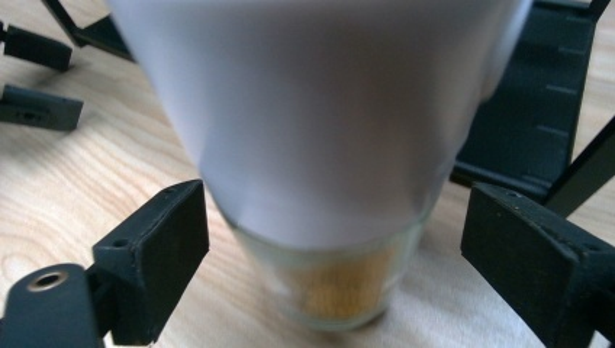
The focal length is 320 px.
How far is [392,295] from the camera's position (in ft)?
0.459

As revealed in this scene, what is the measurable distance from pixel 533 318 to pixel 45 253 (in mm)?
206

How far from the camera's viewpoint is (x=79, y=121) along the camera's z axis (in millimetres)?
222

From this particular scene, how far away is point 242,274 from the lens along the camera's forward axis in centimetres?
15.4

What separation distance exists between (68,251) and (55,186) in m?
0.051

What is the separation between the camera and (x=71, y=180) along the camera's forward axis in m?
0.189

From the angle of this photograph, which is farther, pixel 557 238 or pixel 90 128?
pixel 90 128

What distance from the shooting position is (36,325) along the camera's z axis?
48 mm

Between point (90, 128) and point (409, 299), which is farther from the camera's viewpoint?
point (90, 128)

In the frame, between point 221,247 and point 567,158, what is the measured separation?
0.183 metres

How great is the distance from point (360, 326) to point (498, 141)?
12.0 cm

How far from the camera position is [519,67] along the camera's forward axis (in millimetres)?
203

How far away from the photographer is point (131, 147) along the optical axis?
0.203 meters

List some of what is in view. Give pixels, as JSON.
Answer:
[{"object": "small glass jar", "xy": [327, 218]}]

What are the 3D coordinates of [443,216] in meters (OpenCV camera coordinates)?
(0.071, 0.023, 0.165)

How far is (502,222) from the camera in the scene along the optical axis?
0.082 meters

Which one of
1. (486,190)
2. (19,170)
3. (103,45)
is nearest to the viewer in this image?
(486,190)

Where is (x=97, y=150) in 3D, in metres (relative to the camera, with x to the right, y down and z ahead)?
(-0.136, -0.015, 0.203)
